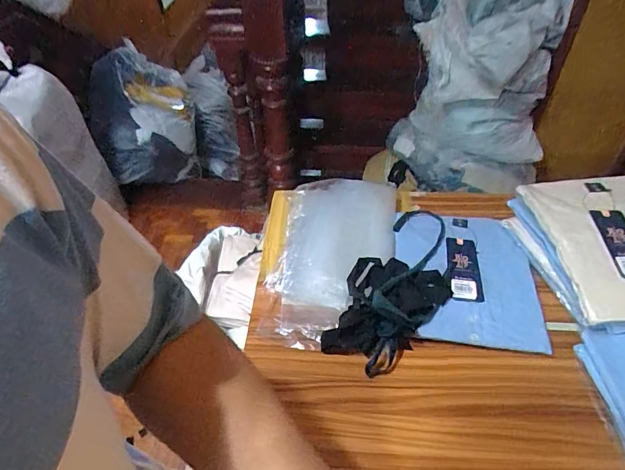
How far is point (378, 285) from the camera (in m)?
0.618
